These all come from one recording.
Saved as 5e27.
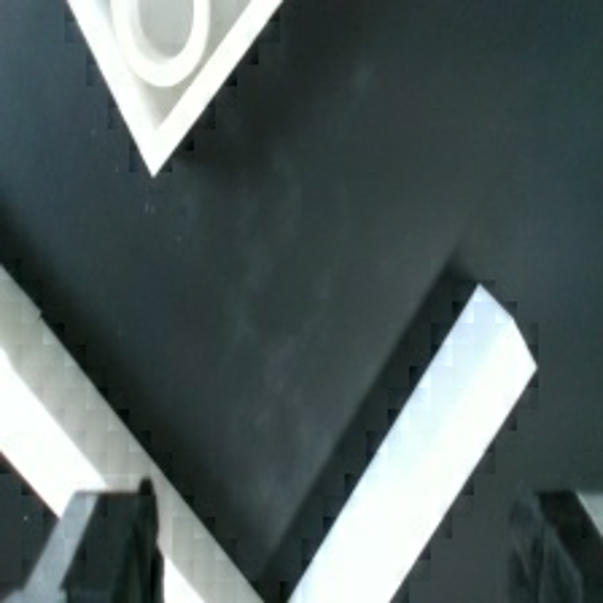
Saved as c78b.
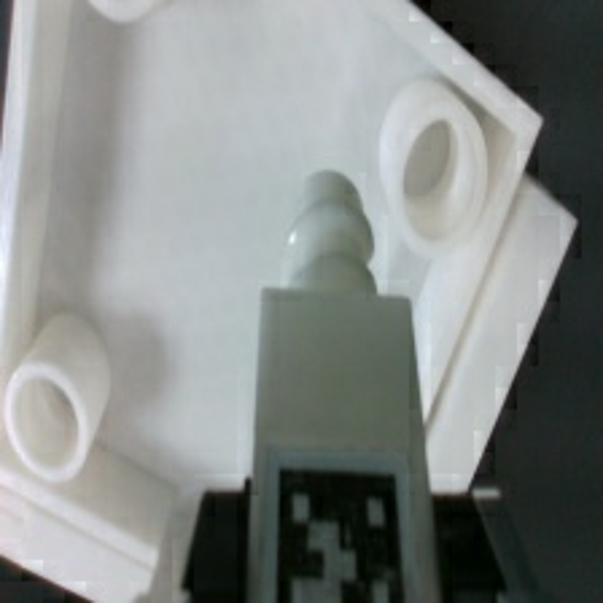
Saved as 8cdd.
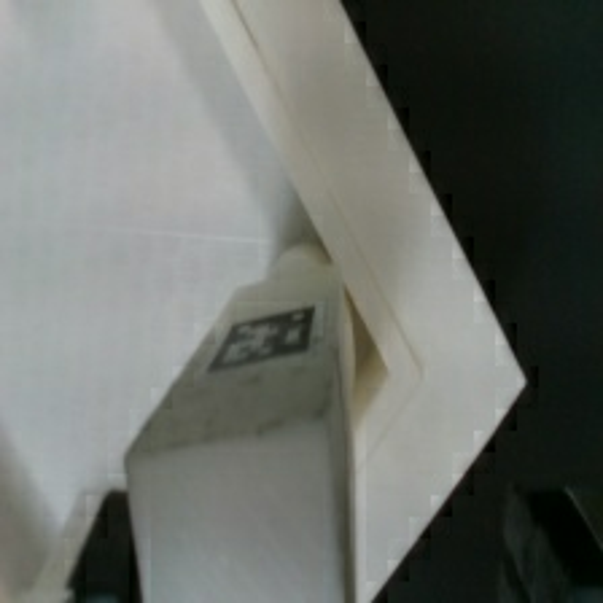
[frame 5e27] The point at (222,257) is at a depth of 19.6 centimeters.
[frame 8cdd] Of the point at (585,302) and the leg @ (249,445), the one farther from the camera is the point at (585,302).
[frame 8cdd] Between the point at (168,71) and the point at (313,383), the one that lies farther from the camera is the point at (168,71).
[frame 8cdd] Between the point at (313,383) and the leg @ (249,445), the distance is 1.3 centimeters.
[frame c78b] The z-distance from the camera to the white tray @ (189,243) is 18.0 centimeters.
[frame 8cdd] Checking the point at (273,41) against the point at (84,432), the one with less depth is the point at (273,41).
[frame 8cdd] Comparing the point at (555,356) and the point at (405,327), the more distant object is the point at (555,356).
